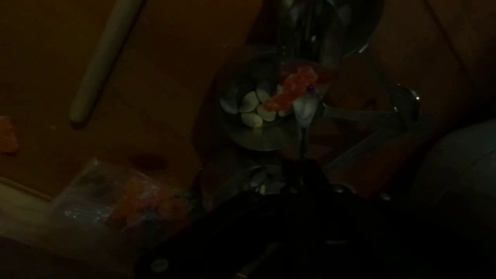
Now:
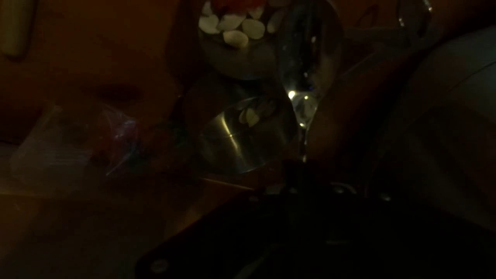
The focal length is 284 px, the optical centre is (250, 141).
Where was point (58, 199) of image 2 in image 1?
[73, 261]
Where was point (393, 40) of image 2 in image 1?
[389, 124]
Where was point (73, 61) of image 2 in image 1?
[118, 131]
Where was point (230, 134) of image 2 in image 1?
hidden
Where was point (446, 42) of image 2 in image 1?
[449, 134]
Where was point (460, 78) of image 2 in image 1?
[467, 163]
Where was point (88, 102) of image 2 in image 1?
[122, 167]
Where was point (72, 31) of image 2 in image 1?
[123, 107]
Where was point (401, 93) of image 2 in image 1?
[413, 181]
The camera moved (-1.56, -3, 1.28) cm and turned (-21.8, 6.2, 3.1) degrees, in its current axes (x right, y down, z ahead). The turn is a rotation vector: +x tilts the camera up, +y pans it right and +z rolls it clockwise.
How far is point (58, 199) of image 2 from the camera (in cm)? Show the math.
Same point in image 1: (73, 261)
Lens distortion: small
Without the rotation = (73, 261) rotated by (21.8, -6.2, -3.1) degrees = (50, 160)
Parallax in y = 160 - 199 = -39 px
Pixels from centre = 160 - 141 = 19 px
Depth = (focal length * move down - pixels from centre * move ahead) / parallax = (284 * (-3) - 19 * 1.28) / (-39) = (-852 - 24.32) / (-39) = -876.32 / (-39) = 22.5 cm
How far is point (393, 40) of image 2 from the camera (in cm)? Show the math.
Same point in image 1: (389, 124)
Lens distortion: small
Without the rotation = (389, 124) rotated by (21.8, -6.2, -3.1) degrees = (360, 3)
Parallax in y = 3 - 40 = -37 px
Pixels from centre = 3 - 141 = -138 px
Depth = (focal length * move down - pixels from centre * move ahead) / parallax = (284 * (-3) - (-138) * 1.28) / (-37) = (-852 - (-176.64)) / (-37) = -675.36 / (-37) = 18.3 cm
